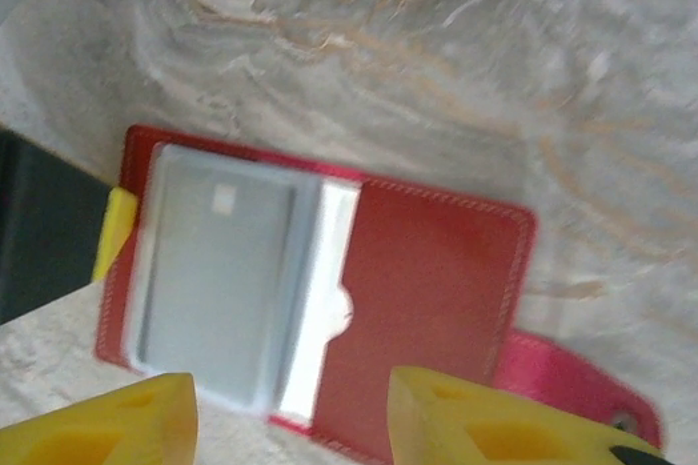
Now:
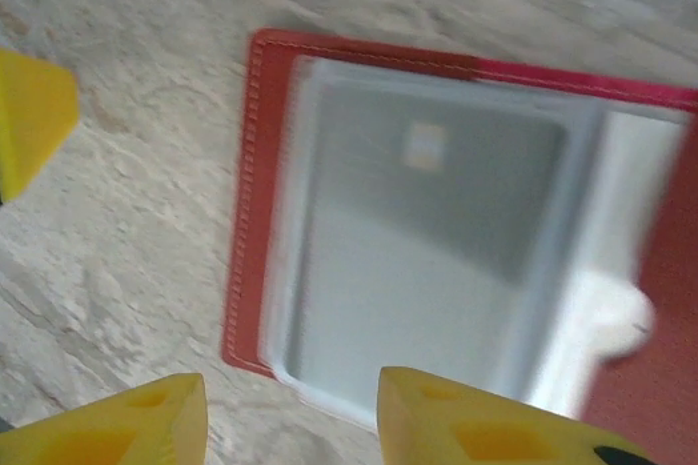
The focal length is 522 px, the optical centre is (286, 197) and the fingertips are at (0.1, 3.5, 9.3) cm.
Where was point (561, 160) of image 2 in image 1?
[295, 210]
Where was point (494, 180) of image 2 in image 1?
[260, 221]
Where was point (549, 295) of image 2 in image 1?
[295, 296]
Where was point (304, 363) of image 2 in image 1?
[149, 353]
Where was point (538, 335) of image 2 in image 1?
[290, 324]
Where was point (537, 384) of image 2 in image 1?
[293, 357]
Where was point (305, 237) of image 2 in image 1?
[154, 260]
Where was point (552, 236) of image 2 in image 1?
[294, 257]
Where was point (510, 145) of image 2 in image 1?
[268, 200]
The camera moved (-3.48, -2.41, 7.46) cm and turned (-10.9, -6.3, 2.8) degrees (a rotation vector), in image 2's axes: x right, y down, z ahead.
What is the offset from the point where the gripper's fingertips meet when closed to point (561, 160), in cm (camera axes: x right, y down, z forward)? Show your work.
In image 1: (295, 210)
Lens distortion: small
With the camera's turn undone = (295, 210) rotated by (10.9, 6.3, -2.8) degrees = (352, 108)
Shift in x = 352 - 561 = -209 px
Pixels from centre = 352 - 286 = 66 px
Depth = (focal length * move right - pixels from centre * move ahead) / shift = (522 * (-3.48) - 66 * 7.46) / (-209) = (-1816.56 - 492.36) / (-209) = -2308.92 / (-209) = 11.0 cm
Right of the camera = (x - centre x) * depth / focal length = (561 - 286) * 11.0 / 522 = 5.8 cm
Down from the camera = (y - centre y) * depth / focal length = (160 - 197) * 11.0 / 522 = -0.8 cm
From the fingertips = (right, down, depth) - fingertips = (5.8, -0.8, 11.0) - (0.1, 3.5, 9.3) = (5.7, -4.3, 1.7) cm
If I closed now, would that point be between the fingertips? no
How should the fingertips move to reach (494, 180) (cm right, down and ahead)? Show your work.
In image 1: (260, 221)
Lens distortion: small
With the camera's turn undone = (260, 221) rotated by (10.9, 6.3, -2.8) degrees = (316, 121)
Shift in x = 316 - 494 = -178 px
Pixels from centre = 316 - 286 = 30 px
Depth = (focal length * move right - pixels from centre * move ahead) / shift = (522 * (-3.48) - 30 * 7.46) / (-178) = (-1816.56 - 223.8) / (-178) = -2040.36 / (-178) = 11.5 cm
Right of the camera = (x - centre x) * depth / focal length = (494 - 286) * 11.5 / 522 = 4.6 cm
Down from the camera = (y - centre y) * depth / focal length = (180 - 197) * 11.5 / 522 = -0.4 cm
From the fingertips = (right, down, depth) - fingertips = (4.6, -0.4, 11.5) - (0.1, 3.5, 9.3) = (4.5, -3.9, 2.2) cm
If I closed now, would that point be between the fingertips? no
